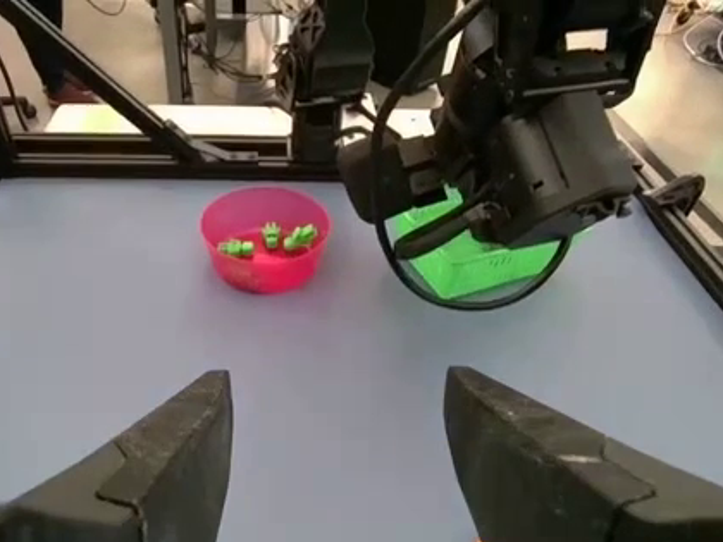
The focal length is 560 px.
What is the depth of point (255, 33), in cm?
267.0
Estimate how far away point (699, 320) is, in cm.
48.8
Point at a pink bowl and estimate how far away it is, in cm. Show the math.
Pixel: (276, 272)
Endpoints: (205, 240), (326, 240)
Apparent size = 326 - 205 = 121 px
True size ≈ 11.3 cm
Depth = focal length · true size / apparent size = 560 · 11.3 / 121 = 52.3 cm
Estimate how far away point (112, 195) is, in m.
0.62
